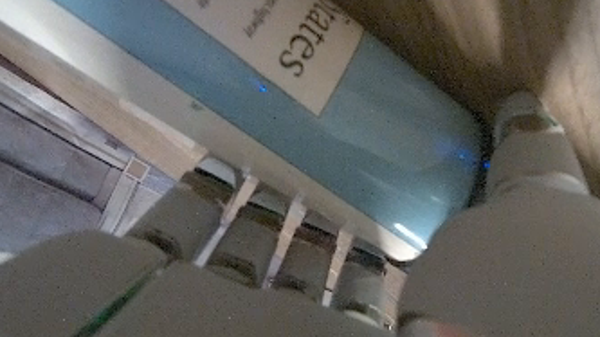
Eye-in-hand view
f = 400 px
1. Is the point at <363, 9> nearer the camera than the point at <555, 56>, or is it the reverse?
point at <555, 56>
2. Is the point at <107, 105> nearer the camera than the point at <480, 4>, or is it the reverse?
point at <480, 4>
3. Is the point at <530, 51> nearer the camera than the point at <36, 213>, or is it the reverse?
point at <530, 51>
4. Based on this photo, what's the distance between the point at <555, 56> and the point at <107, 105> (mm)? Leave out the unit.
448
5. If I'm looking through this camera, how far away is the point at <451, 18> (mm)? Leave out the unit.
120
6. Not the pixel distance, the real one: how far is the point at <480, 4> from the point at <36, 213> (mm)? Leave out the unit.
575
